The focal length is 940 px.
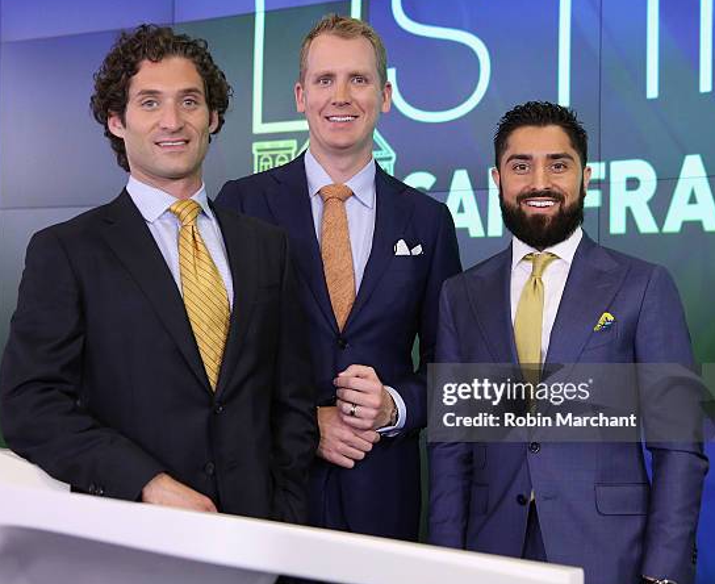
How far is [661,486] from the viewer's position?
187cm

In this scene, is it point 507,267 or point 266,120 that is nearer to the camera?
point 507,267

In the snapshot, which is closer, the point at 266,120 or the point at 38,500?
the point at 38,500

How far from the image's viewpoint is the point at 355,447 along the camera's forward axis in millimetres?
2146

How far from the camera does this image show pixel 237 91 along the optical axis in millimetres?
4624

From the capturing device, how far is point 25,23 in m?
5.20

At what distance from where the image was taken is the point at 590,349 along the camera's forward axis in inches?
76.0

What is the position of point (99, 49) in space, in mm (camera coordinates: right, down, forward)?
(-1380, -1295, 5040)

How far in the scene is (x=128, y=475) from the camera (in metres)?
1.50

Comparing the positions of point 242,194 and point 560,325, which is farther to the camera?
point 242,194

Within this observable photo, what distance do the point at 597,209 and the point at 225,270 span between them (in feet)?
7.58

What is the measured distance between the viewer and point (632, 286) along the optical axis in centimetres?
196

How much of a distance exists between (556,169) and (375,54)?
55 cm

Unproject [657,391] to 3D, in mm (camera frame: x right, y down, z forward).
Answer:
(599, 198, 1885)

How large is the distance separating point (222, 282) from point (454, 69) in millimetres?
2606

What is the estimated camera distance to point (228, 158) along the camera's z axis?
4.61 meters

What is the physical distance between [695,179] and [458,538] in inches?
84.6

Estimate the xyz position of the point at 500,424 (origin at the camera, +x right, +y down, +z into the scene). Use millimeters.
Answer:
(304, 282, 2012)

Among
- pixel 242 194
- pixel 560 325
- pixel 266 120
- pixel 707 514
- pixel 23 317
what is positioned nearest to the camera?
pixel 23 317

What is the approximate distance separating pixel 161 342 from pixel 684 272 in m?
2.57

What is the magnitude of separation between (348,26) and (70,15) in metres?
3.30

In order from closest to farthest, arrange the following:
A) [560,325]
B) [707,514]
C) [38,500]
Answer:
[38,500]
[560,325]
[707,514]

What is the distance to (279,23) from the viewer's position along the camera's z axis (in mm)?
4531
